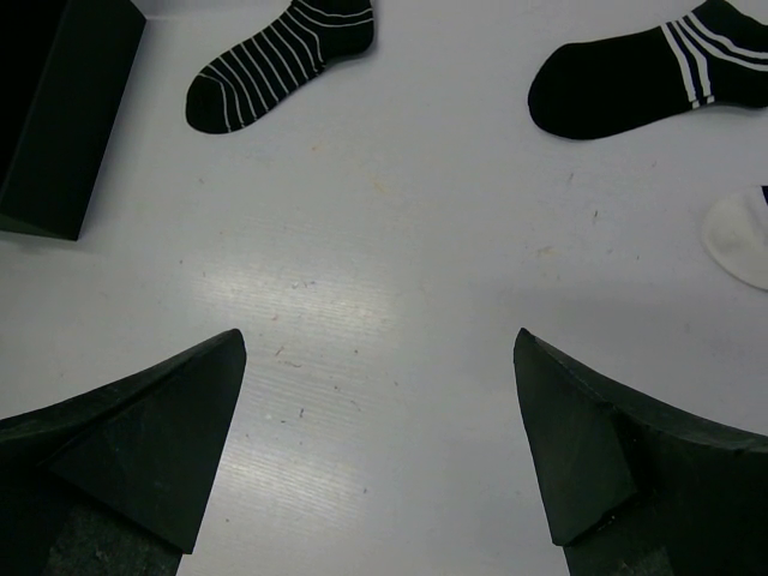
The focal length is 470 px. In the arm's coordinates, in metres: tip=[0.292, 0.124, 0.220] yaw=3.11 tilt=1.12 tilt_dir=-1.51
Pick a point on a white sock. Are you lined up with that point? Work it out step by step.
White sock: at (735, 233)
Spot straight below the gripper: (441, 376)
Error right in the picture ~ 0.214 m
Error up in the picture ~ 0.099 m
Picture right, in the arm's axes = (cos(yaw), sin(yaw)) = (cos(3.11), sin(3.11)) = (-1.000, 0.032)
Picture up, in the arm's axes = (-sin(yaw), cos(yaw)) = (-0.032, -1.000)
Move = error right * picture right + error up * picture up = 0.214 * (-1.000, 0.032) + 0.099 * (-0.032, -1.000) = (-0.217, -0.092) m
New position = tip + move = (0.292, 0.124) + (-0.217, -0.092) = (0.075, 0.032) m
Distance to move = sqrt((-0.217)**2 + (-0.092)**2) = 0.236 m
Lined up (within 0.02 m)? 0.236 >= 0.02, so no
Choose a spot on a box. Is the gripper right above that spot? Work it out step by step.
Box: at (67, 48)
Spot straight below the gripper: (441, 376)
Error right in the picture ~ -0.301 m
Error up in the picture ~ 0.269 m
Picture right, in the arm's axes = (cos(yaw), sin(yaw)) = (cos(3.11), sin(3.11)) = (-1.000, 0.032)
Picture up, in the arm's axes = (-sin(yaw), cos(yaw)) = (-0.032, -1.000)
Move = error right * picture right + error up * picture up = -0.301 * (-1.000, 0.032) + 0.269 * (-0.032, -1.000) = (0.292, -0.279) m
New position = tip + move = (0.292, 0.124) + (0.292, -0.279) = (0.584, -0.155) m
Distance to move = sqrt(0.292**2 + (-0.279)**2) = 0.404 m
Lined up (within 0.02 m)? 0.404 >= 0.02, so no
